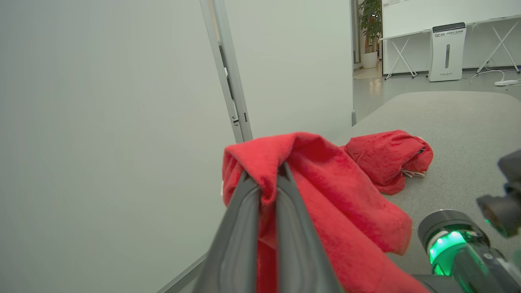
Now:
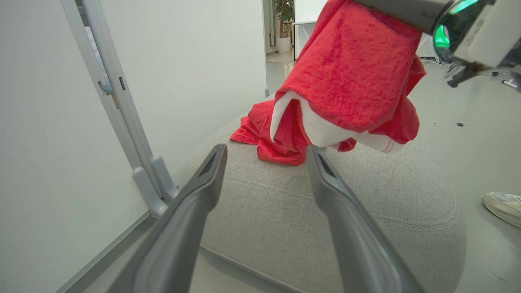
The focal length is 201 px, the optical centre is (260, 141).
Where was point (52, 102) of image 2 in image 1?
[207, 132]
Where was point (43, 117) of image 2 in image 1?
[202, 142]
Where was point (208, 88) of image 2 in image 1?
[302, 115]
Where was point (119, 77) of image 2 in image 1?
[244, 113]
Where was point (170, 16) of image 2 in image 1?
[278, 63]
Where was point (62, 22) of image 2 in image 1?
[215, 79]
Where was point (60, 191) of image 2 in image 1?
[205, 192]
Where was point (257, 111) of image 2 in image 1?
[357, 143]
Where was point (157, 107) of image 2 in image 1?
[265, 133]
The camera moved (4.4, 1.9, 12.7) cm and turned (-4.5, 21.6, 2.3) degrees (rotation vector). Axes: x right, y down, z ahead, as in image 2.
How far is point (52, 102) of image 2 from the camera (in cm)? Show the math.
Match in image 1: (207, 132)
Lens distortion: too large to triangulate
Depth by eye ~ 39.1 cm
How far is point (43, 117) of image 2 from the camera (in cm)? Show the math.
Match in image 1: (202, 142)
Lens distortion: too large to triangulate
Depth by eye ~ 38.0 cm
